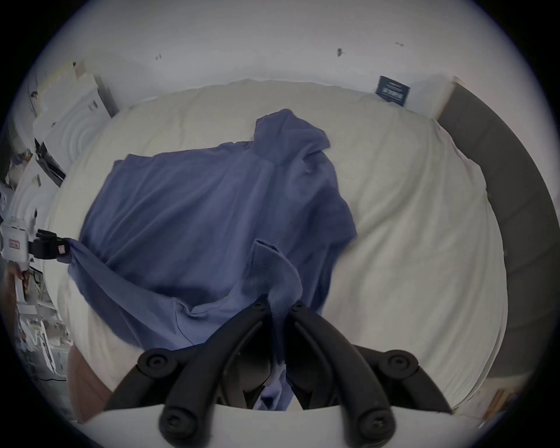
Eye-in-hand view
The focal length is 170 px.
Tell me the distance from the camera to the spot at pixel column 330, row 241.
20.8cm
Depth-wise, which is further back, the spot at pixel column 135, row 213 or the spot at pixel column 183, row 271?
The spot at pixel column 135, row 213
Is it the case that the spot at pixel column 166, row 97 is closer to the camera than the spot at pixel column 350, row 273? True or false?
False
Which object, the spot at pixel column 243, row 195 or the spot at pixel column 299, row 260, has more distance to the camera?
The spot at pixel column 243, row 195
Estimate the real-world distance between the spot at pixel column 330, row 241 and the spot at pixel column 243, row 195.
14.7cm
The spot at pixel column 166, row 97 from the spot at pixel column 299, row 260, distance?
97.9cm
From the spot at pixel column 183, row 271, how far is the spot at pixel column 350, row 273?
22.9cm
